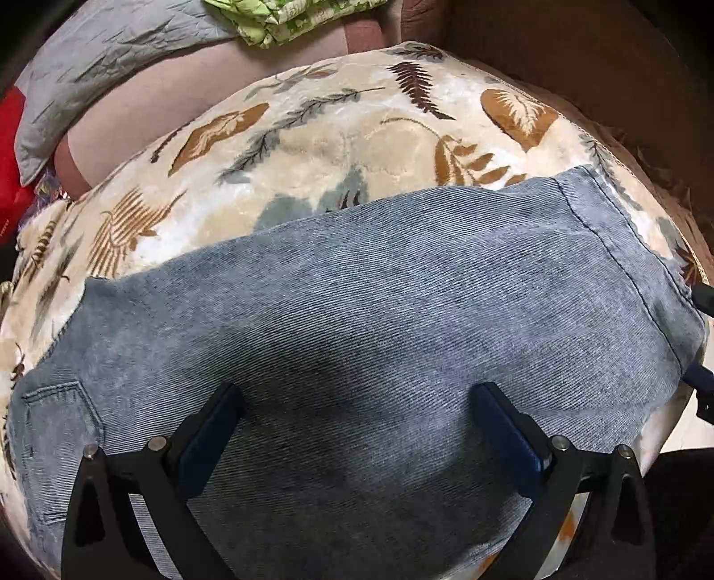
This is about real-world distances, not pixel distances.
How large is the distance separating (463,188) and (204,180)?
0.703ft

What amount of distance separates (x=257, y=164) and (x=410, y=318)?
192 millimetres

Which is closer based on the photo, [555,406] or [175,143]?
[555,406]

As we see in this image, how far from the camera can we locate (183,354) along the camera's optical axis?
4.78 inches

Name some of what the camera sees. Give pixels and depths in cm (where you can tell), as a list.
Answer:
- leaf-patterned blanket [313,147]: 19.4 cm
- pants [379,335]: 11.2 cm
- back pocket [58,411]

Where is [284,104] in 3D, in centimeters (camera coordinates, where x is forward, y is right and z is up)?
(26.9, -9.0, 25.6)

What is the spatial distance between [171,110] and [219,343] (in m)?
0.534

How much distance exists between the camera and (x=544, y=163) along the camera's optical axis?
0.177 metres

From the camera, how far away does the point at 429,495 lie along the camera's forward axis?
0.277 feet

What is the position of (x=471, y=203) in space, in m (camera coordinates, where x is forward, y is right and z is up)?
(0.138, 0.066, 0.059)

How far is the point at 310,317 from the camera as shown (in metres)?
0.117

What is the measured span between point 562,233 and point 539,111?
21.5 centimetres

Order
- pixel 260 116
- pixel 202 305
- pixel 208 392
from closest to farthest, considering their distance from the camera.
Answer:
pixel 208 392
pixel 202 305
pixel 260 116

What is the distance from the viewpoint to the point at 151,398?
0.115 metres

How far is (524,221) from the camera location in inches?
5.24

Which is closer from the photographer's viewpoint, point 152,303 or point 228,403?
point 228,403

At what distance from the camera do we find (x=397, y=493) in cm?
8.7

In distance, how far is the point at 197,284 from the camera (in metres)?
0.136
